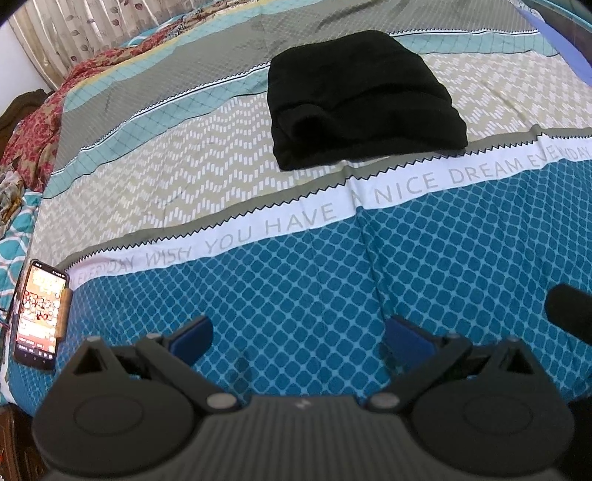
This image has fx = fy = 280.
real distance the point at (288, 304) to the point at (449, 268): 123 millimeters
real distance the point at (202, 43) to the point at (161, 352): 689 millimeters
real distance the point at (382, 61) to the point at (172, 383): 317 millimeters
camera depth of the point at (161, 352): 79 millimeters
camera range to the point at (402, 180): 231 millimeters
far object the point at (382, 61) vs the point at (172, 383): The point at (382, 61)
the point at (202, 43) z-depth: 476 millimeters
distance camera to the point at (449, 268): 179 millimeters
